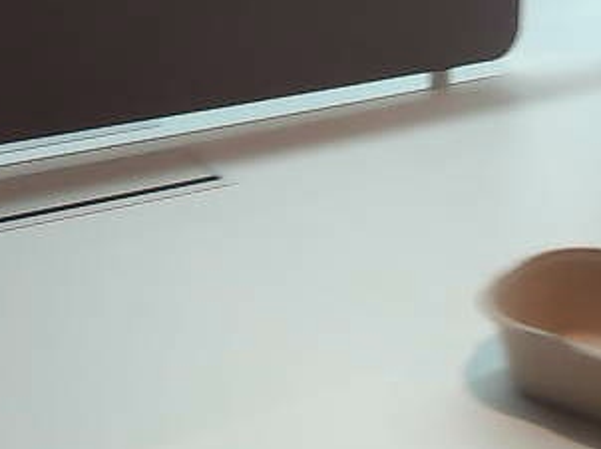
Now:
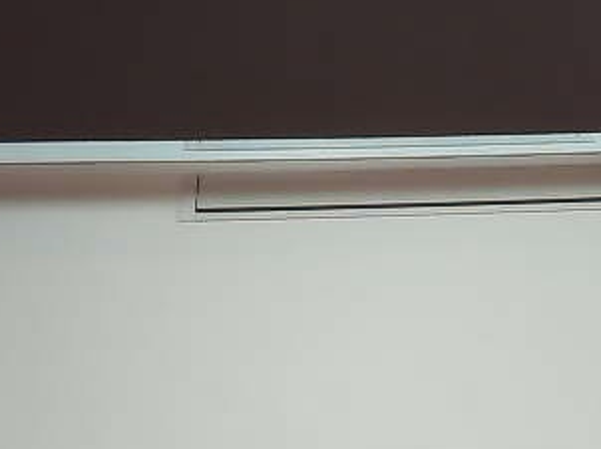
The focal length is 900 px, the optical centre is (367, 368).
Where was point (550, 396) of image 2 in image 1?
[106, 404]
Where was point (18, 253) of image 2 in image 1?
out of view
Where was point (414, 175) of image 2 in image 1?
out of view
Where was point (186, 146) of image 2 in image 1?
out of view
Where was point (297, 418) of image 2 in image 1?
out of view
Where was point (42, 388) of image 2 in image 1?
out of view
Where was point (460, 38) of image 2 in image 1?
out of view
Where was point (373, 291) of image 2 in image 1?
out of view
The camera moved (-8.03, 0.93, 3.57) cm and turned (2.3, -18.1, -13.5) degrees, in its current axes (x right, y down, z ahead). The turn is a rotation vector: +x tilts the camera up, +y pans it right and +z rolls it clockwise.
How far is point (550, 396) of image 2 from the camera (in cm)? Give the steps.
Same point in image 1: (106, 404)
Lens distortion: small
With the camera's turn undone = (106, 404) rotated by (-2.3, 18.1, 13.5) degrees = (389, 411)
Disparity in x = 389 - 550 = -161 px
Pixels from centre = 389 - 367 = 22 px
Depth = (focal length * move right - pixels from centre * move ahead) / disparity = (900 * (-8.03) - 22 * 3.57) / (-161) = (-7227 - 78.54) / (-161) = -7305.54 / (-161) = 45.4 cm
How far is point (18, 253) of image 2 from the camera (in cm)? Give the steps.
Same point in image 1: out of view, so can't triangulate
Depth by eye ~ 61.6 cm
